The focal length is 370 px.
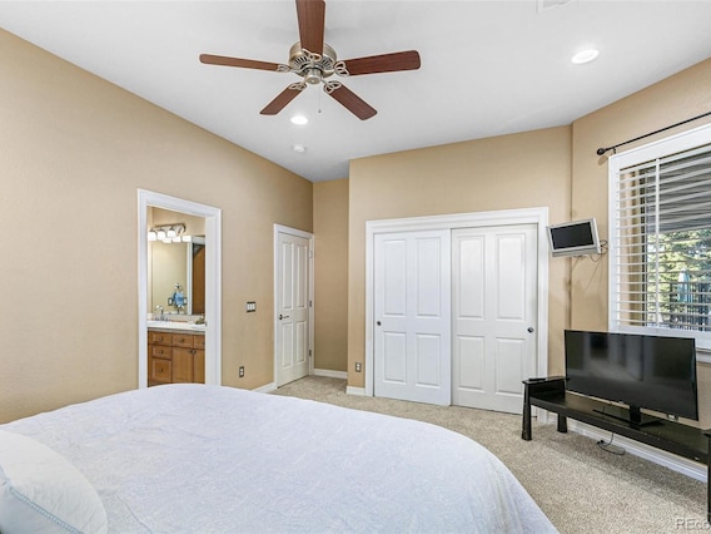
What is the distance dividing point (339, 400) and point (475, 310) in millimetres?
1800

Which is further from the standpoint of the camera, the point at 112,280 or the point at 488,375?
the point at 488,375

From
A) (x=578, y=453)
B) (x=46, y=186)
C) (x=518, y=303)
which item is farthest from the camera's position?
(x=518, y=303)

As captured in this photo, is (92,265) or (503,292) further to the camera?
(503,292)

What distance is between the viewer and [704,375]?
2479 millimetres

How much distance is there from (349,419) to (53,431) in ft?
4.14

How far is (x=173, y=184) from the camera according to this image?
10.6 feet

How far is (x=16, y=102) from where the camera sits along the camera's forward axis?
220 centimetres

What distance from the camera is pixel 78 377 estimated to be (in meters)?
2.47

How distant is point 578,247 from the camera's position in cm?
311

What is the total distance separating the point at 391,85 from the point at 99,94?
211 cm

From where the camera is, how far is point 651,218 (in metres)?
2.89

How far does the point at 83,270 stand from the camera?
2.53 metres

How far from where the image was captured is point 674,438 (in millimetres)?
2274

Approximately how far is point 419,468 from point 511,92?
9.23 feet

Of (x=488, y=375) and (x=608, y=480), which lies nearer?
(x=608, y=480)

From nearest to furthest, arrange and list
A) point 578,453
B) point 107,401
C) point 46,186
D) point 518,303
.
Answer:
point 107,401
point 46,186
point 578,453
point 518,303

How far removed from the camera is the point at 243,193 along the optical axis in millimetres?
4082

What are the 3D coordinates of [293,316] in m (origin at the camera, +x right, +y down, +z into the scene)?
(-0.84, 0.67, 4.97)

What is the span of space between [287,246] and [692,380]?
13.3 feet

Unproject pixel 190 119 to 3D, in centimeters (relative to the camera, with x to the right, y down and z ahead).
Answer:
(-150, -134, 336)

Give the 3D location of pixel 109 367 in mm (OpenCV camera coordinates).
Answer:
(-1786, 732, 2675)

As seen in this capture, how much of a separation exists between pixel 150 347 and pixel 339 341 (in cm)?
235
